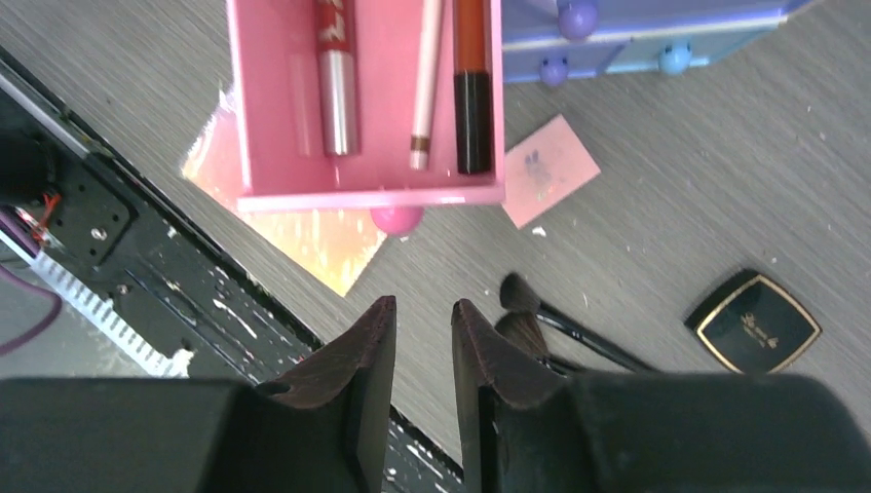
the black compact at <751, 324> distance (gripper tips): 289 mm
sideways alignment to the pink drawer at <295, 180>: left: 44 mm
